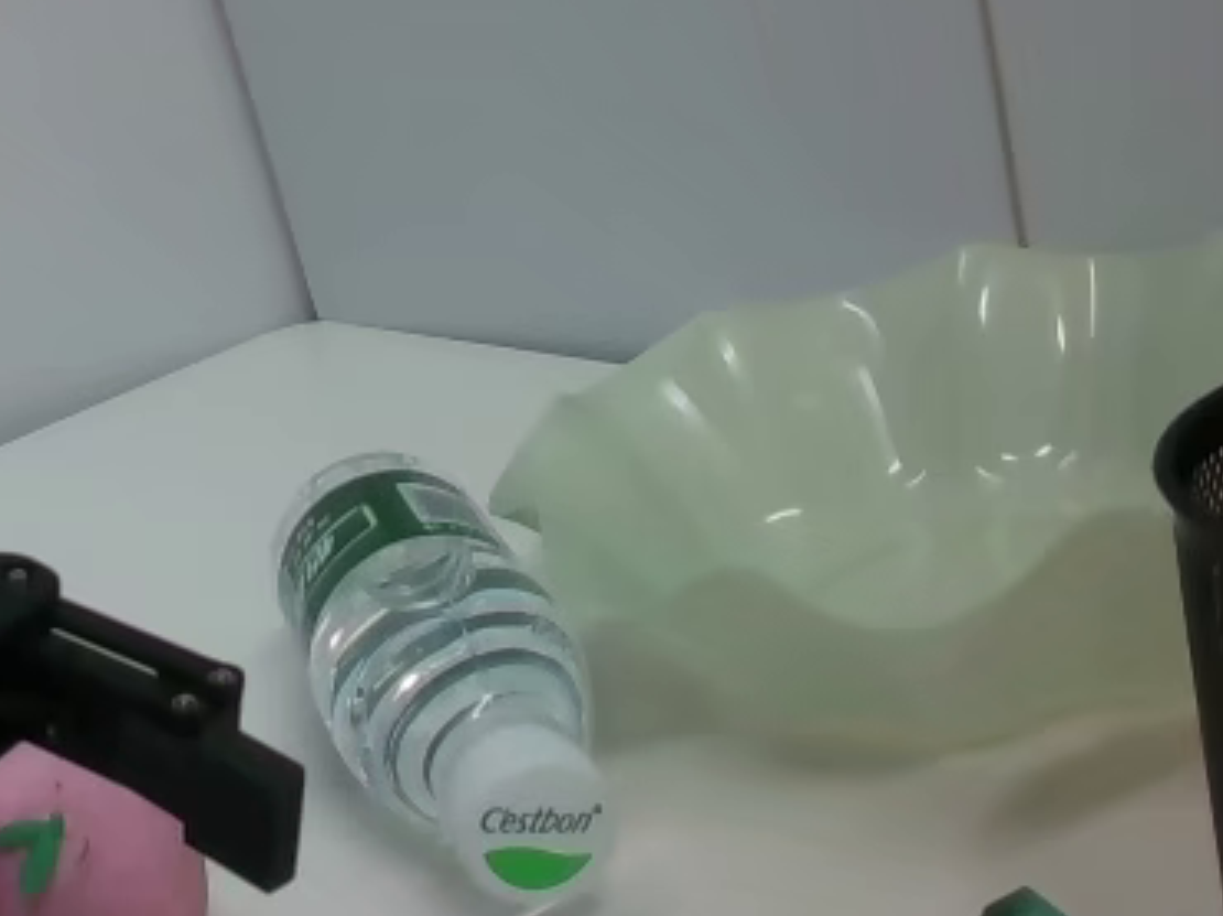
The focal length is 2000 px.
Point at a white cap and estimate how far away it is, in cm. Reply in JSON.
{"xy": [520, 801], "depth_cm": 38.2}
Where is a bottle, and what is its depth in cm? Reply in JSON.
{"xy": [447, 669], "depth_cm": 41.7}
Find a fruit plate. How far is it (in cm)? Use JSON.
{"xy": [867, 520], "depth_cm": 53.9}
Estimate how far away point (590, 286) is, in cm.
74.8
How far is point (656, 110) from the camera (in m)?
0.682
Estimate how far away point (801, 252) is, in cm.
65.2
